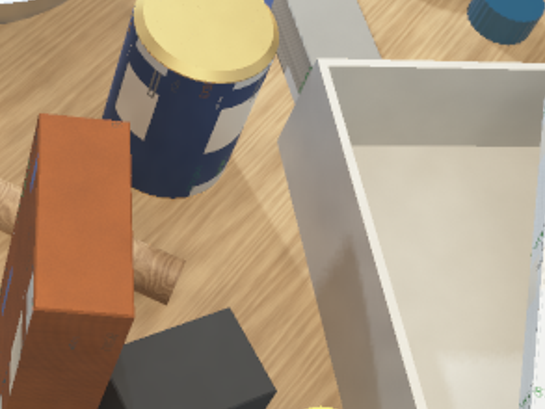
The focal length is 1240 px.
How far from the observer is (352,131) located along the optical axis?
0.72 meters

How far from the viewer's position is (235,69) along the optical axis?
1.952ft

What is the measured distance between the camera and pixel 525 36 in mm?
819

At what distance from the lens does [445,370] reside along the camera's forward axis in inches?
26.16

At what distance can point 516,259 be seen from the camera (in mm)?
719

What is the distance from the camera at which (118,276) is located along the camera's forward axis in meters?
0.44
